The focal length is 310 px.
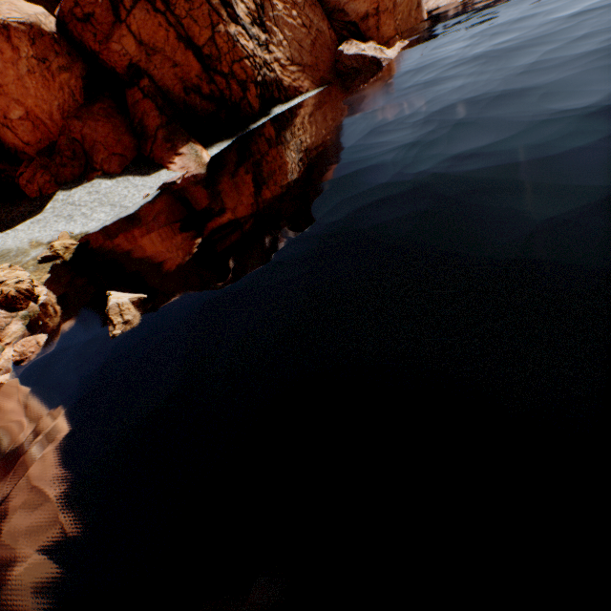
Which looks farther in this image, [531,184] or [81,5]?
[81,5]

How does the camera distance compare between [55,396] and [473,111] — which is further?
[473,111]

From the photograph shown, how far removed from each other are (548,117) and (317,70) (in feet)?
94.5

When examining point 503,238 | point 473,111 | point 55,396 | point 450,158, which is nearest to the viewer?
point 503,238

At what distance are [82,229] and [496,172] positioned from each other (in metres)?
28.7

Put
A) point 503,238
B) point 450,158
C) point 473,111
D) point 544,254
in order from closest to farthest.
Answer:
1. point 544,254
2. point 503,238
3. point 450,158
4. point 473,111

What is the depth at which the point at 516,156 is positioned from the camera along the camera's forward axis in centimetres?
1305

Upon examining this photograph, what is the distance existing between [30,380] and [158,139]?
2486 cm

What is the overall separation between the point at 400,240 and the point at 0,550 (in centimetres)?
1485

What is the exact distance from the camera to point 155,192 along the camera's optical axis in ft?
86.1

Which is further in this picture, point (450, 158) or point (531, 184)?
point (450, 158)

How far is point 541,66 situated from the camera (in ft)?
62.6

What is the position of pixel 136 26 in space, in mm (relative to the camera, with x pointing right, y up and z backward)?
(-15013, 24880, -27219)

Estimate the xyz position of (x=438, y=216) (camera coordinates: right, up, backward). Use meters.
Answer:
(5.16, 3.46, -11.83)

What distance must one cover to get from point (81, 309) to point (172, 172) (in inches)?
680

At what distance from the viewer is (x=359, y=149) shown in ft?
61.9

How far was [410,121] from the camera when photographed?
19.4 m

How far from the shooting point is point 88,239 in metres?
23.2

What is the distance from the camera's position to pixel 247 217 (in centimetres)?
1711

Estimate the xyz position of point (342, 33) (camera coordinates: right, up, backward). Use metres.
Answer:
(4.38, 32.37, -36.41)

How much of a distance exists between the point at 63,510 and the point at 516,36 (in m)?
40.1

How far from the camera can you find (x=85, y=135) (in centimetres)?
2861

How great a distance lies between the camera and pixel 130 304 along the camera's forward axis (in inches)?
539
